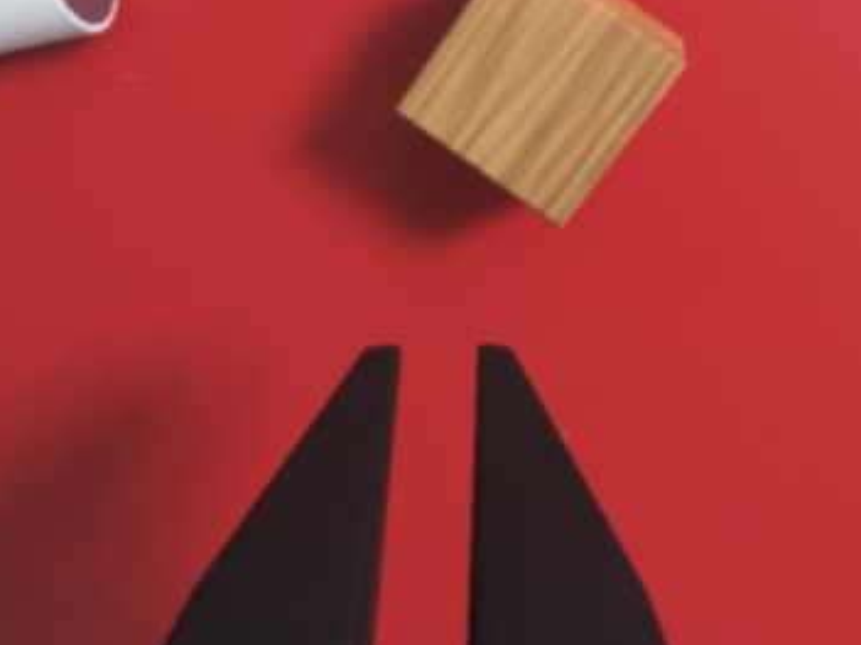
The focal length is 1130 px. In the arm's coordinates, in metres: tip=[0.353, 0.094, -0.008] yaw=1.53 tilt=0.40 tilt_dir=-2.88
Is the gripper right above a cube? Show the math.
Cube: at (543, 77)
Where the gripper would land: (510, 202)
Offset right in the image ≈ 0.010 m
Offset up in the image ≈ 0.030 m
Image right, in the arm's axes = (cos(yaw), sin(yaw)) = (cos(1.53), sin(1.53)) = (0.041, 0.999)
Image up, in the arm's axes = (-sin(yaw), cos(yaw)) = (-0.999, 0.041)
Move = offset right × image right + offset up × image up = 0.010 × (0.041, 0.999) + 0.030 × (-0.999, 0.041) = (-0.030, 0.011) m
Target = tip + move = (0.353, 0.094) + (-0.030, 0.011) = (0.323, 0.105) m
Length of the move = √((-0.030)² + 0.011²) = 0.032 m
Lined up (within 0.02 m)? 0.032 ≥ 0.02, so no
